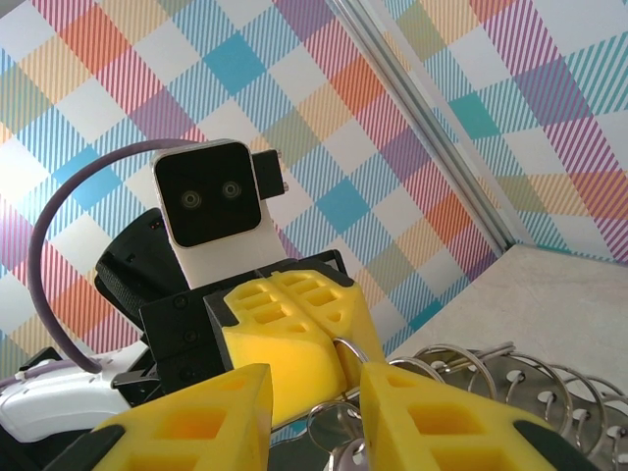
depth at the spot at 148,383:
0.275 meters
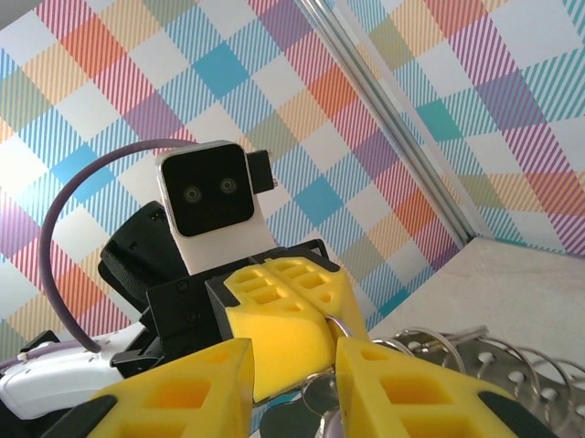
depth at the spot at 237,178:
0.182 meters
